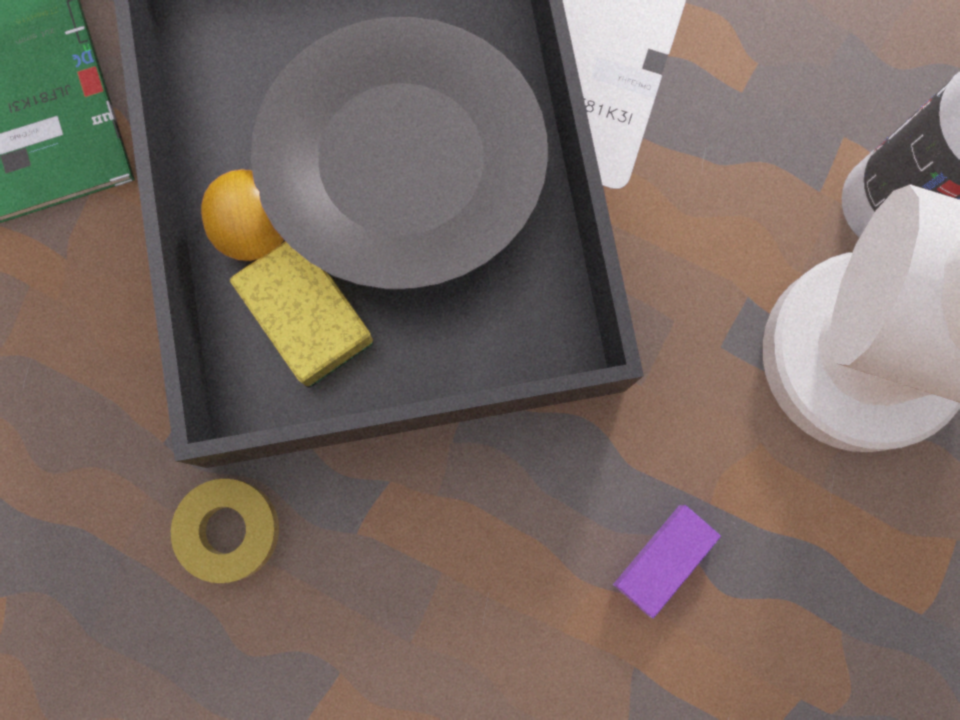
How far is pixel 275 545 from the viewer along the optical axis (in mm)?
667

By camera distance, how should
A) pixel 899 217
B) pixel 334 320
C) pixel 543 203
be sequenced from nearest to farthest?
1. pixel 899 217
2. pixel 334 320
3. pixel 543 203

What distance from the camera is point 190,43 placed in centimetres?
72.7

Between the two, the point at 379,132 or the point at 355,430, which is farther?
the point at 379,132

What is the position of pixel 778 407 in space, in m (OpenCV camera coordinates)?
(0.213, 0.034, 0.692)

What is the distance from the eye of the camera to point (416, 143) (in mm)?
673

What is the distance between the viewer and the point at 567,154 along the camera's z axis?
0.697m

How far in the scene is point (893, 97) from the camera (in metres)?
0.733

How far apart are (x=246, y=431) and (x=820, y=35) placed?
523 mm

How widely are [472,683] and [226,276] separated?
33.4 centimetres

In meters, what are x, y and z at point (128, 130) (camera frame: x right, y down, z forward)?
(-0.261, -0.170, 0.718)

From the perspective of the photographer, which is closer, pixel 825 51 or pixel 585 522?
pixel 585 522

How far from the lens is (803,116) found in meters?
0.729

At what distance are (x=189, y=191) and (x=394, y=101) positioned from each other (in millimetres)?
165

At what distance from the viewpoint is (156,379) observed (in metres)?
0.688

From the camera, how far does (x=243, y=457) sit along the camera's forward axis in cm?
65.4

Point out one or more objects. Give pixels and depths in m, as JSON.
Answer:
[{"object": "plate", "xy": [399, 152], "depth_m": 0.672}]

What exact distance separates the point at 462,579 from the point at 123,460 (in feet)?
0.825
